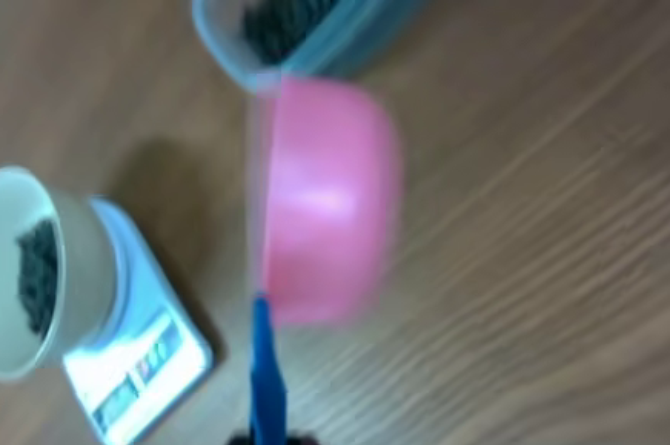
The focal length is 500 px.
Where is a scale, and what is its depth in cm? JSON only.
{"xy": [139, 367], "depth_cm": 42.4}
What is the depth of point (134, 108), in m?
0.46
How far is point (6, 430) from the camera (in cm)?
58.3
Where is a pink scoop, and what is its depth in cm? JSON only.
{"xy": [331, 169], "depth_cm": 11.8}
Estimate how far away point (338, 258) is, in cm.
11.9
